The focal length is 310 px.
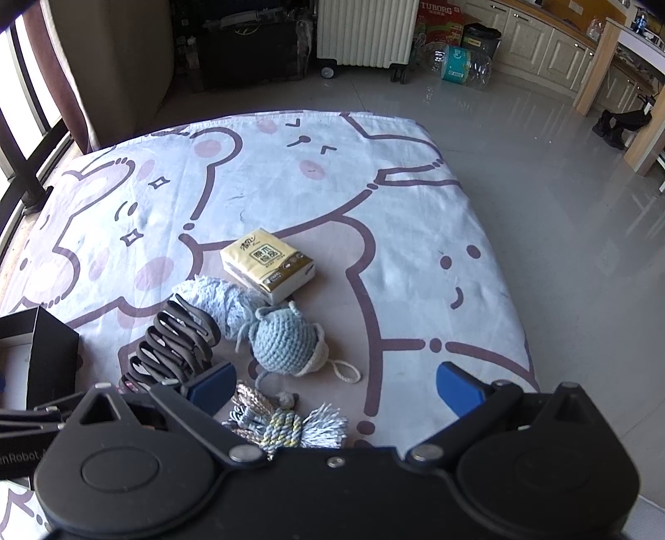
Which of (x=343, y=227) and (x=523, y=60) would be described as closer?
(x=343, y=227)

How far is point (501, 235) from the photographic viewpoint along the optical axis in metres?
0.591

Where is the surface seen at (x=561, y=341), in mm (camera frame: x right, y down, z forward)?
(419, 100, 468)

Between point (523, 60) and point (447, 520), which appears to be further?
point (523, 60)

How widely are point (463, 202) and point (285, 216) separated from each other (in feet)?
0.746

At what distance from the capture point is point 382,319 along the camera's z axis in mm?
277

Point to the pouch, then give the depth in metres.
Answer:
(282,344), 0.210 metres

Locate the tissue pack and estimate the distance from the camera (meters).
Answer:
(266,261), 0.264 meters

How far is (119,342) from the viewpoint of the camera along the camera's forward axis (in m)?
0.244

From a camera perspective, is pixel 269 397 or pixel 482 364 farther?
pixel 482 364

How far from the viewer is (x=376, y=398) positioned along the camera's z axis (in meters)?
0.240

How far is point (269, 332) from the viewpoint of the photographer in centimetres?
21.4

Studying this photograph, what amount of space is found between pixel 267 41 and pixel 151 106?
0.433m

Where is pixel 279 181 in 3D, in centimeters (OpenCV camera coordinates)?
(-7.5, -13.3, 36.5)

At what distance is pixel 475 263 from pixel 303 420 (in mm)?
245

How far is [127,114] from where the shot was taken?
563mm

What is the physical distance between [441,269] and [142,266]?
32.3 cm

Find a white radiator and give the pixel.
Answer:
(366, 29)

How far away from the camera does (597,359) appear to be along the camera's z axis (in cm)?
45.5

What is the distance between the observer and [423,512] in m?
0.040
